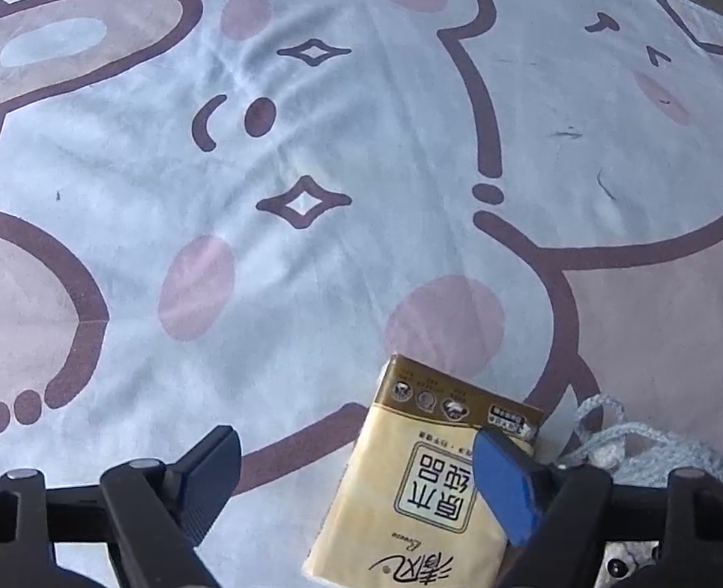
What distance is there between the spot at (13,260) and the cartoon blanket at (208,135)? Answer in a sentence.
The actual distance between the spot at (13,260) and the cartoon blanket at (208,135) is close to 102 mm.
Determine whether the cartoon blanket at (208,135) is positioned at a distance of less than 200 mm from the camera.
no
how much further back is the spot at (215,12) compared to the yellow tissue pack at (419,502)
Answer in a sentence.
From the viewpoint, the spot at (215,12) is farther than the yellow tissue pack at (419,502) by approximately 128 mm.
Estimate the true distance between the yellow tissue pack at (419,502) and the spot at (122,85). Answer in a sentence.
The direct distance between the yellow tissue pack at (419,502) and the spot at (122,85) works out to 234 mm.
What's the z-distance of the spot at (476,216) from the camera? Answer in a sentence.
The distance from the camera to the spot at (476,216) is 235 mm.
